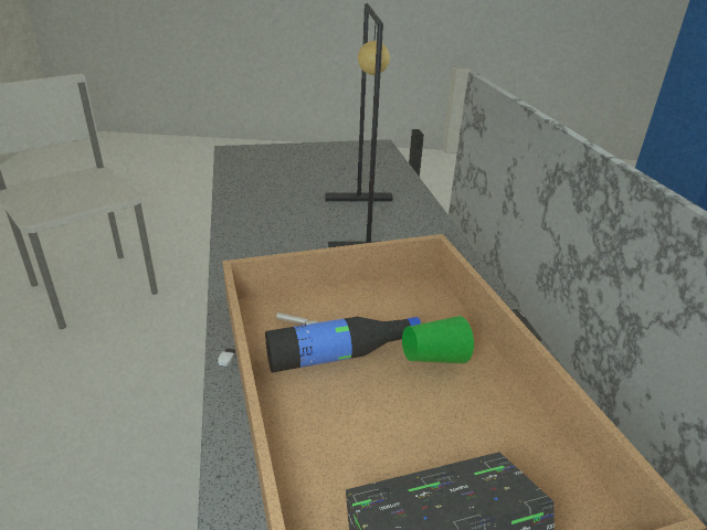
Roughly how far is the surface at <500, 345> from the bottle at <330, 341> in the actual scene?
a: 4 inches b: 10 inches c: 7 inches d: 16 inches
b
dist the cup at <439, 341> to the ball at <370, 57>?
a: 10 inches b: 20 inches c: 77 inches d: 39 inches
b
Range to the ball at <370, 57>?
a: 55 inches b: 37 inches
b
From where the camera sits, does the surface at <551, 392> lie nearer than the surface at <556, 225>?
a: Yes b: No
a
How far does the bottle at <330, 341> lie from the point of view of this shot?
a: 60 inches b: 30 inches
b
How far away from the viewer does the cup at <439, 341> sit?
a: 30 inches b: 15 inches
a
